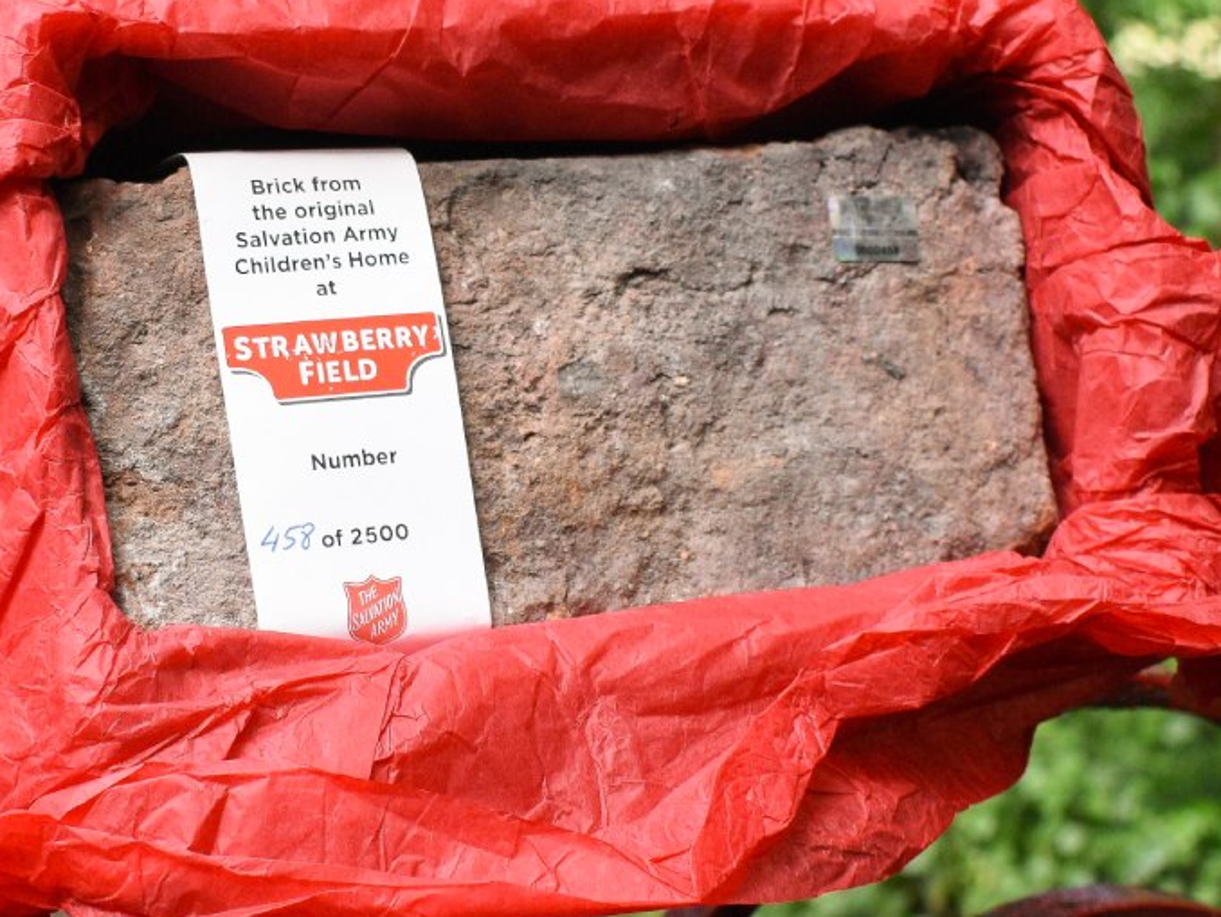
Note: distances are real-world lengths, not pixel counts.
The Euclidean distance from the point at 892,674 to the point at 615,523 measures seven centimetres.
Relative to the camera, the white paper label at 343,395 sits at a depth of sixty-one centimetres.
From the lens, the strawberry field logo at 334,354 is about sixty-one centimetres away.
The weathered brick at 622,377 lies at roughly sixty-four centimetres from the camera.
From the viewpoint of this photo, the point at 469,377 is sixty-three centimetres away.
